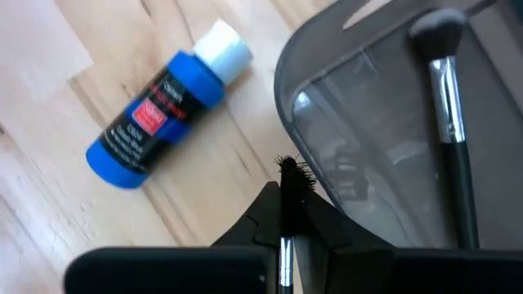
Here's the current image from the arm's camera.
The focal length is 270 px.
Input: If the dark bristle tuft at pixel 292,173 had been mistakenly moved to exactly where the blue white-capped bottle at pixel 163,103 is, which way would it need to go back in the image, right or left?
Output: right
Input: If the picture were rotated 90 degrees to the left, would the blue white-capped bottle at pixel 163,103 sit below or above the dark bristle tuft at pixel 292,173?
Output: below
